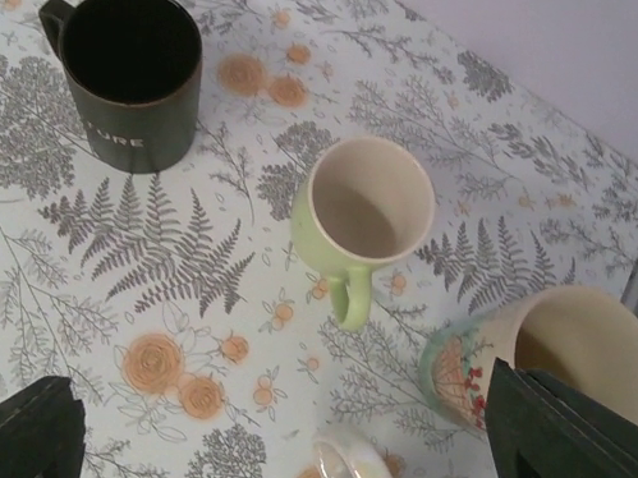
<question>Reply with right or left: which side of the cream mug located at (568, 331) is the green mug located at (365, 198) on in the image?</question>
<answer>left</answer>
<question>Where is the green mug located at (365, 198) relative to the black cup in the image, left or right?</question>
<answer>right</answer>
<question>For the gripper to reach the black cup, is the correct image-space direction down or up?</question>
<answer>up</answer>
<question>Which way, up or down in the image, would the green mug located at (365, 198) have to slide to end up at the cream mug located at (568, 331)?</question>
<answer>down</answer>
